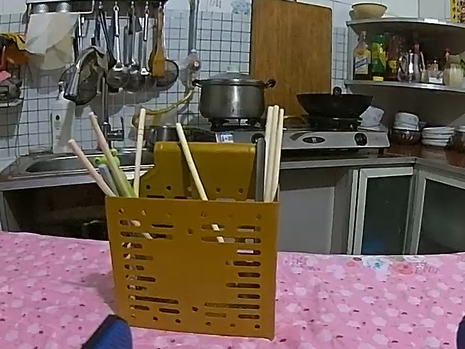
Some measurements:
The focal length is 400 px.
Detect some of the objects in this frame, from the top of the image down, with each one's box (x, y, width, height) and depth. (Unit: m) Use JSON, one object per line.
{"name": "metal cooking pot", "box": [193, 73, 83, 47], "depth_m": 1.356}
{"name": "black wok", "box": [297, 87, 75, 32], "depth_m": 1.528}
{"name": "silver gas stove", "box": [213, 119, 177, 33], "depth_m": 1.354}

